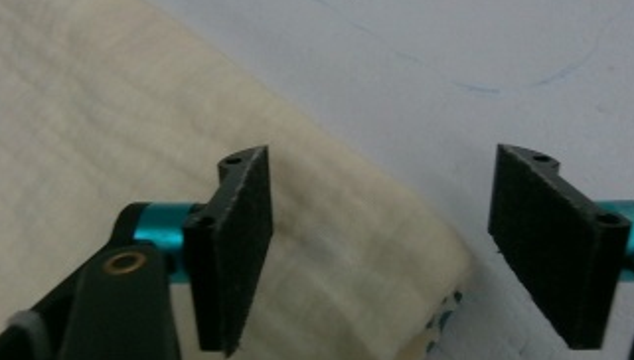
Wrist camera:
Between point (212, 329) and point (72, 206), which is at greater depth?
Ranking point (212, 329) and point (72, 206) by depth, the farther comes out as point (72, 206).
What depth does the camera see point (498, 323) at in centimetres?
Along the camera's viewing axis, point (498, 323) is 10.2 centimetres out.
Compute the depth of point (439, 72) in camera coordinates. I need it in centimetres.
Along the camera's viewing axis, point (439, 72) is 13.3 centimetres out.
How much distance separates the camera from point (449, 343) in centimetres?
The photo places point (449, 343) at a depth of 10.2 centimetres.
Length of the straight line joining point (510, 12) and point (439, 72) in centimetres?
Going straight from point (510, 12) to point (439, 72) covers 3.5 centimetres.
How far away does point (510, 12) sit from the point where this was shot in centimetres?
The camera sees point (510, 12) at a depth of 13.9 centimetres.
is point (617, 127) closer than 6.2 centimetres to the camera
no
